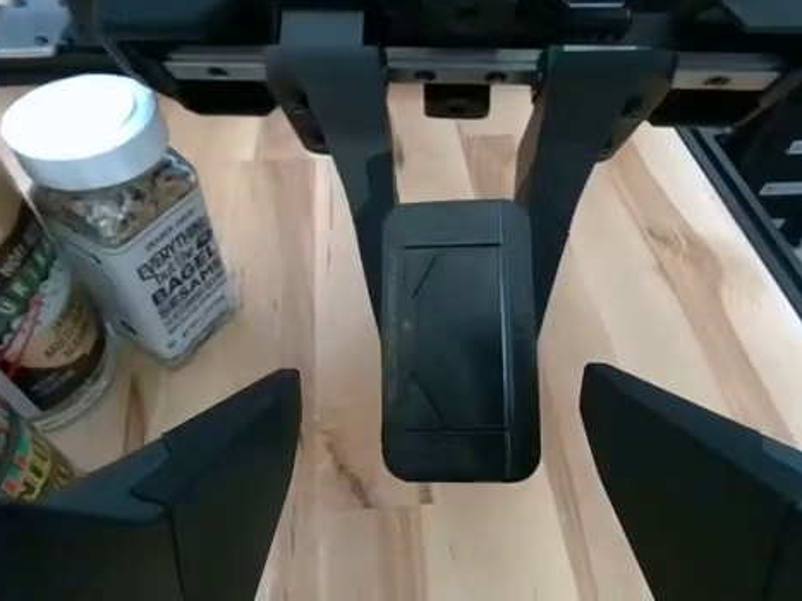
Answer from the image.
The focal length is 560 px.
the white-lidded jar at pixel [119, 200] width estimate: 2.0 inches
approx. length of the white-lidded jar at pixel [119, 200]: 4.3 inches
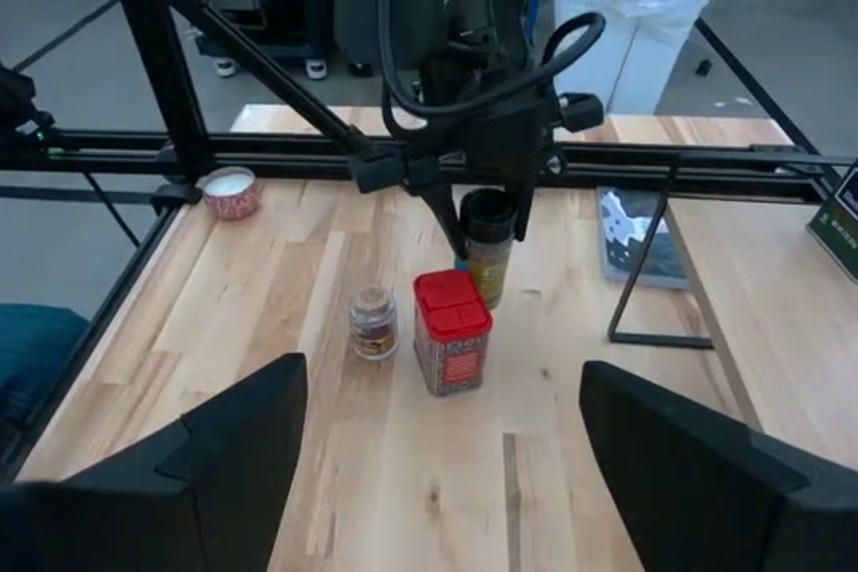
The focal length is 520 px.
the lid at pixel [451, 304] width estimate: 1.8 inches
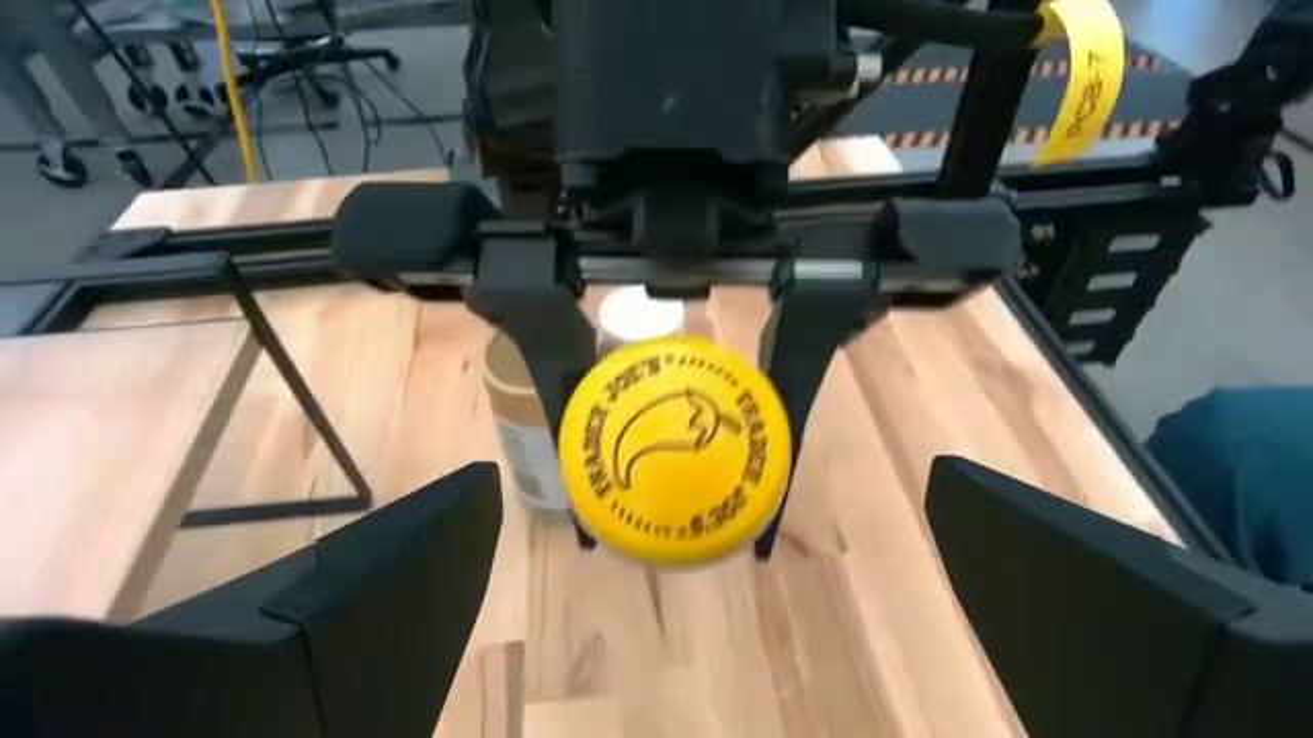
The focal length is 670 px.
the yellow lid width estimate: 1.9 inches
